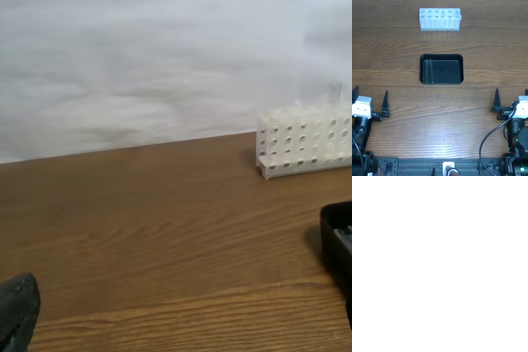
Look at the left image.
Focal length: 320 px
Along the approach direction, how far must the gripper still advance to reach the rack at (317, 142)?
The rack at (317, 142): 37.5 cm.
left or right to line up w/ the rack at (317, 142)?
It's right for the rack at (317, 142).
